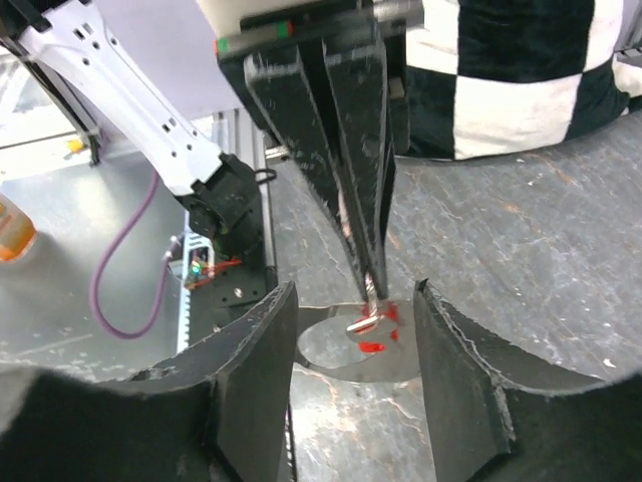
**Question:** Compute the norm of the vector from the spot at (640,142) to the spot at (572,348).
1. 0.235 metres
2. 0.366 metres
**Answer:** 2. 0.366 metres

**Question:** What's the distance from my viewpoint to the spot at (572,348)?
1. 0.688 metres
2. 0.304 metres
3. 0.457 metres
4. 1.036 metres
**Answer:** 3. 0.457 metres

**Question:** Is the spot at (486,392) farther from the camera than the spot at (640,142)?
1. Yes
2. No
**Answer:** 2. No

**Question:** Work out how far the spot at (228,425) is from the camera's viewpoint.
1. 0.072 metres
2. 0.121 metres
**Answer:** 1. 0.072 metres

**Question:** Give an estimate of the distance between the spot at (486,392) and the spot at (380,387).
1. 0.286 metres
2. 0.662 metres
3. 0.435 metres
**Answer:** 3. 0.435 metres

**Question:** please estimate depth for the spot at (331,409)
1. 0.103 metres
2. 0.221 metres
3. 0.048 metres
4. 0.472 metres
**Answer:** 4. 0.472 metres

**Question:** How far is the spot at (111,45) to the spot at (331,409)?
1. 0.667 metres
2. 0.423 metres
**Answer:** 2. 0.423 metres

